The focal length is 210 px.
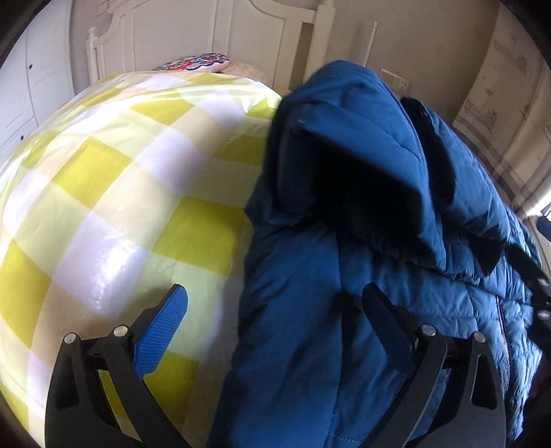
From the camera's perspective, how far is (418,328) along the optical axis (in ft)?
0.216

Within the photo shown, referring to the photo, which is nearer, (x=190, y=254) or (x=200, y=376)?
(x=200, y=376)

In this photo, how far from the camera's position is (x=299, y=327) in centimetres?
10.0

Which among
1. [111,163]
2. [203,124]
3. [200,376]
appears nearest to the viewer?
[200,376]

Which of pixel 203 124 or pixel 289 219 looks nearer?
pixel 289 219

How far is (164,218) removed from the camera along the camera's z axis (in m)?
0.149

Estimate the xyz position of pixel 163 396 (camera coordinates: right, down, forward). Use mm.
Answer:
(-62, 93, 80)

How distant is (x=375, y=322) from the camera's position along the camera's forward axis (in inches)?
3.59

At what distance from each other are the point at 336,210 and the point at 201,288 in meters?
0.101

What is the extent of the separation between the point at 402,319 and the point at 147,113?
26.2 centimetres

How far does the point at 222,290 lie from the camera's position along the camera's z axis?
12.6 centimetres

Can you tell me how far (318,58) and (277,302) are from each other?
960mm

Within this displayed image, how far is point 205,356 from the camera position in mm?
101

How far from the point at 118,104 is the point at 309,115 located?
21.9 cm

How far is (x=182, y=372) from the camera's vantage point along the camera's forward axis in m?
0.092

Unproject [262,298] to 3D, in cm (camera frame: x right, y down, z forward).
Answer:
(-0.6, 3.5, 10.6)

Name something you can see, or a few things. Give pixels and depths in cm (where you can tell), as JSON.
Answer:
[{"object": "checked bed", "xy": [114, 193], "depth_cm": 12.6}, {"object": "headboard", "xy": [214, 38]}, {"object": "jacket", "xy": [396, 241]}]

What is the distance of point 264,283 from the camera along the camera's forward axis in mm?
111
